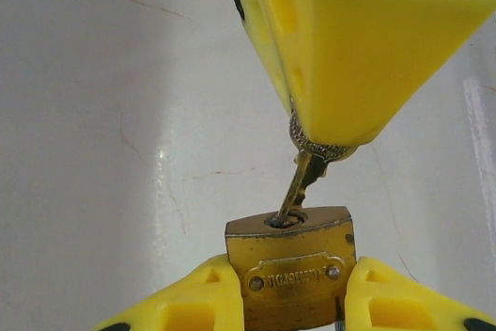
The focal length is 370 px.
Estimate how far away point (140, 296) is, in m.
0.230
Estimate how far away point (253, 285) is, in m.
0.081
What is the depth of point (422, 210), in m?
0.217
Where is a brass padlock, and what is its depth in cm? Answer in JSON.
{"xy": [293, 270], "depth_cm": 8.2}
